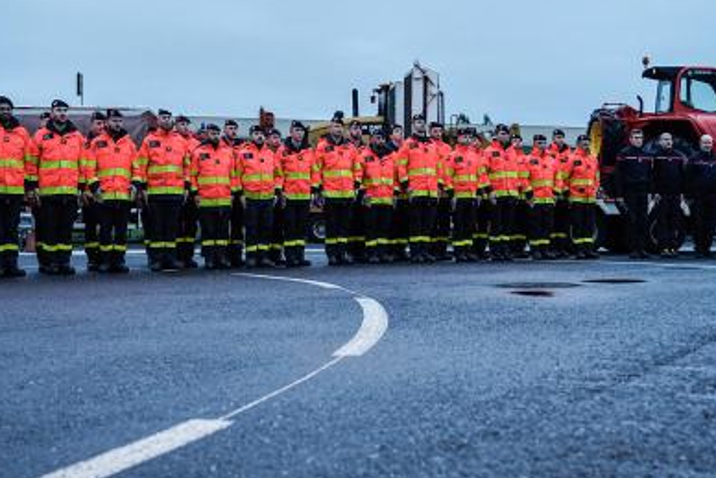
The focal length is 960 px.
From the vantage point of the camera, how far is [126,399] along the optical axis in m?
4.01

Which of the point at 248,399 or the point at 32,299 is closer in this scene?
the point at 248,399

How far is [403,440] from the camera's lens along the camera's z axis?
10.9 ft

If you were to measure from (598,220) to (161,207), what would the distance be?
888 cm

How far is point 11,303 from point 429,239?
334 inches

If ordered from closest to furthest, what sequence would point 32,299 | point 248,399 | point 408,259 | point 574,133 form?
point 248,399 → point 32,299 → point 408,259 → point 574,133

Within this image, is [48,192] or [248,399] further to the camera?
[48,192]

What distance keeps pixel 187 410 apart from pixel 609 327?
3.44m

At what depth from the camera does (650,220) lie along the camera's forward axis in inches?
674

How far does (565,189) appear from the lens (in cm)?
1645

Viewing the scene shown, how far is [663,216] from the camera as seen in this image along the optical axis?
53.7ft

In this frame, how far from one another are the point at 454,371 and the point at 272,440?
1546 millimetres

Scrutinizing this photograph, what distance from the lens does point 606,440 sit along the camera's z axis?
336 cm

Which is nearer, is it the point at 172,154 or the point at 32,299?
the point at 32,299

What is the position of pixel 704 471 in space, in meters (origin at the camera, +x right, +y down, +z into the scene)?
(1.06, 0.71, 3.00)

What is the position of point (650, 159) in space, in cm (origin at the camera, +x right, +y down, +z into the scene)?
(481, -131, 1594)

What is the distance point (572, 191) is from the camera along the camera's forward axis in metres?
16.1

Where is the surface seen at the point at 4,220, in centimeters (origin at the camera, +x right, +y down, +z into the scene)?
(-450, -24, 1208)

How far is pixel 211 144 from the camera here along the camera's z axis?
534 inches

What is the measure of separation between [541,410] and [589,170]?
12.9 metres

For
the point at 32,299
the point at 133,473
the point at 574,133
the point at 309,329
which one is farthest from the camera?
the point at 574,133

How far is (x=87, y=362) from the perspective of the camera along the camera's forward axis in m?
4.98

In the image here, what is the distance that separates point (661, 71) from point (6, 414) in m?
15.7
